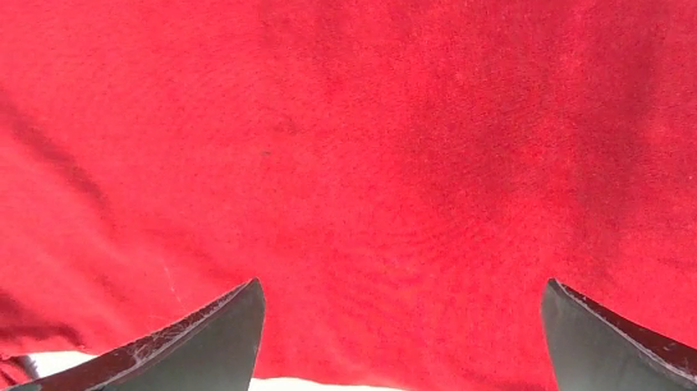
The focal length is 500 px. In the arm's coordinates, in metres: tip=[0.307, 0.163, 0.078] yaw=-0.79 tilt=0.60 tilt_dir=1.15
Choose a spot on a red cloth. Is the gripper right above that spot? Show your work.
Red cloth: pixel (404, 122)
Going straight down, the gripper lands at: (438, 229)
Offset right in the picture: about -0.014 m
Offset up in the picture: about 0.044 m
Picture right, in the arm's axes = (cos(yaw), sin(yaw)) = (cos(-0.79), sin(-0.79)) = (0.704, -0.710)
Picture up, in the arm's axes = (-sin(yaw), cos(yaw)) = (0.710, 0.704)
Move = offset right * picture right + offset up * picture up = -0.014 * (0.704, -0.710) + 0.044 * (0.710, 0.704) = (0.021, 0.041) m
Goal = tip + move = (0.307, 0.163) + (0.021, 0.041) = (0.328, 0.204) m
Length of the move = sqrt(0.021^2 + 0.041^2) = 0.046 m
Lined up (within 0.02 m)? 0.046 >= 0.02, so no
